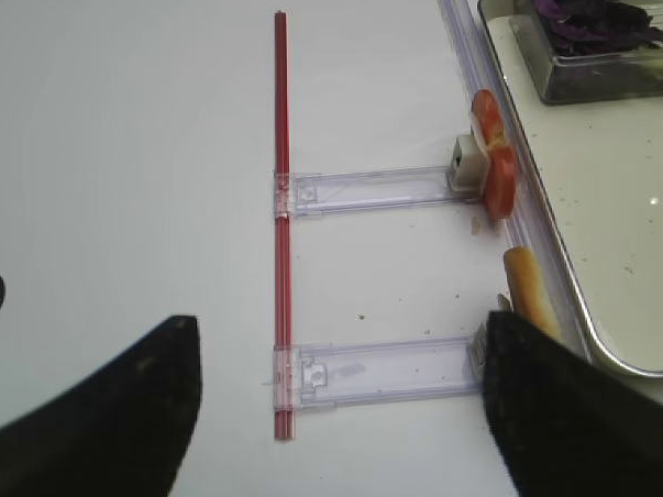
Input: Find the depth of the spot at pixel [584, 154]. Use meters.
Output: 0.386
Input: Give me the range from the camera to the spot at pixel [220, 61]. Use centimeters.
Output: 45.3
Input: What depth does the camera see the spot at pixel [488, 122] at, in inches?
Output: 13.4
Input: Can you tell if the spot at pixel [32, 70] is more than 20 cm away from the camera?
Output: Yes
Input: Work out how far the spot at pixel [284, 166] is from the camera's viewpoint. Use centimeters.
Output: 39.6
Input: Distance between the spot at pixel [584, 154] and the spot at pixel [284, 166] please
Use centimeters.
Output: 21.8
